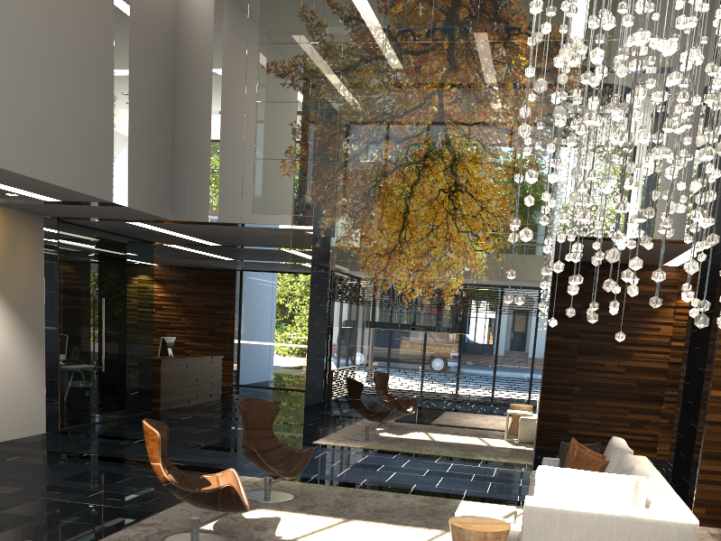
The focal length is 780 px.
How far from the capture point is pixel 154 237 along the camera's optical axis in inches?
492

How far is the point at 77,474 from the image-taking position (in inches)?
306

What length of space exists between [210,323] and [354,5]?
11.8 m

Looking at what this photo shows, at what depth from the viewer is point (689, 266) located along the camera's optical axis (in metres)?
2.65

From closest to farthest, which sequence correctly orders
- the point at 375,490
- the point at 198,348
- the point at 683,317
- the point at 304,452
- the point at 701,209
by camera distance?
the point at 701,209
the point at 304,452
the point at 375,490
the point at 683,317
the point at 198,348

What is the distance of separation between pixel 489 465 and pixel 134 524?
4434 mm

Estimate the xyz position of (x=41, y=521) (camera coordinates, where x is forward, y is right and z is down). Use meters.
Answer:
(5.92, -2.54, 1.95)

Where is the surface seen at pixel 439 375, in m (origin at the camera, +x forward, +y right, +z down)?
(9.12, 0.93, 1.21)

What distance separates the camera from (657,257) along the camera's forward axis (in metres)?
10.5

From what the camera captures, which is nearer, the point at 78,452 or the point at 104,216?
the point at 78,452

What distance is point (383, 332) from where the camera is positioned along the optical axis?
931 centimetres

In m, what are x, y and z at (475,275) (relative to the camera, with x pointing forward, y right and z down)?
(8.21, 1.17, 0.06)

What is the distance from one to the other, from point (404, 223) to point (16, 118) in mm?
3691

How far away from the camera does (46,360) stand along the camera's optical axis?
10.4 m

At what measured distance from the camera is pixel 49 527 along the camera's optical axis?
578cm

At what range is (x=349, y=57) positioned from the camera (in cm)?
868

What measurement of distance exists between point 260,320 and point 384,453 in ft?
34.5

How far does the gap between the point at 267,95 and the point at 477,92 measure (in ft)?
7.19

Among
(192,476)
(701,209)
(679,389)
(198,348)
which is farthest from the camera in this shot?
(198,348)

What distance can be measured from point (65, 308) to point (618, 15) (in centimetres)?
754

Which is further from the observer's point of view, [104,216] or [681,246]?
[104,216]

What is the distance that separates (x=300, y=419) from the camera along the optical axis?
43.9 feet
